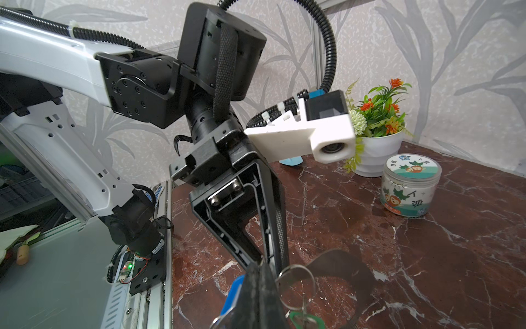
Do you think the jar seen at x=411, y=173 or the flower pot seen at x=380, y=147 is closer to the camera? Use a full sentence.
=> Of the jar seen at x=411, y=173 and the flower pot seen at x=380, y=147, the camera is closer to the jar.
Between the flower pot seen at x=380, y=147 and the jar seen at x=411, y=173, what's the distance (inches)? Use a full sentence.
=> From the flower pot seen at x=380, y=147 to the jar seen at x=411, y=173 it is 3.5 inches.
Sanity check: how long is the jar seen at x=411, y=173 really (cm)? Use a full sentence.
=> End to end, the jar seen at x=411, y=173 spans about 11.5 centimetres.
